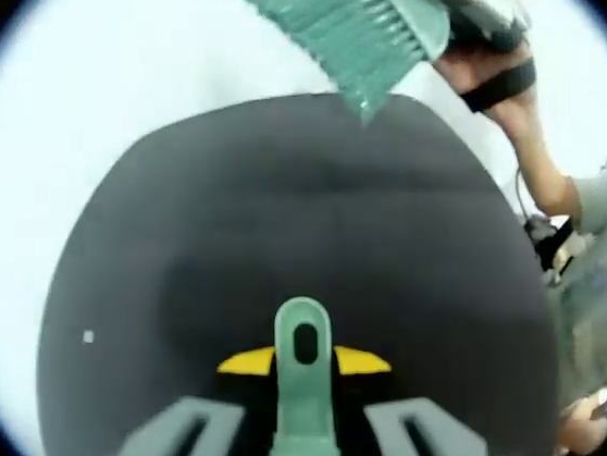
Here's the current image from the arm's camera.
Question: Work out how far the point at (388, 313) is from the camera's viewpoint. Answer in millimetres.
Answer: 143 mm

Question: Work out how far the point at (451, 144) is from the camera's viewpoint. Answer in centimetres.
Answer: 27.1 cm

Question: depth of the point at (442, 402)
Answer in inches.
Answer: 3.8 in

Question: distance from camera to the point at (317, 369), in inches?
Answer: 3.9 in

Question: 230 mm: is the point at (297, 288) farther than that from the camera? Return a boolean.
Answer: false

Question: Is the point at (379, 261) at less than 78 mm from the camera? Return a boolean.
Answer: false

